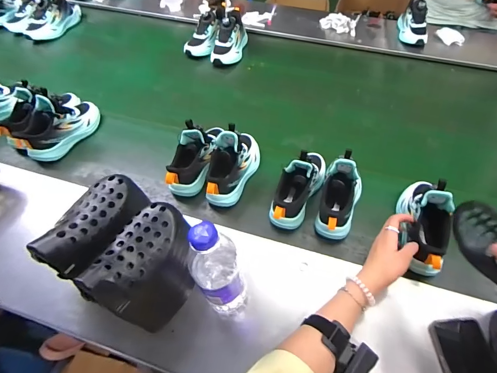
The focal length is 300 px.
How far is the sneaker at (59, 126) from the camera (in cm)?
71.0
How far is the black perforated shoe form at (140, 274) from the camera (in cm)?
44.9
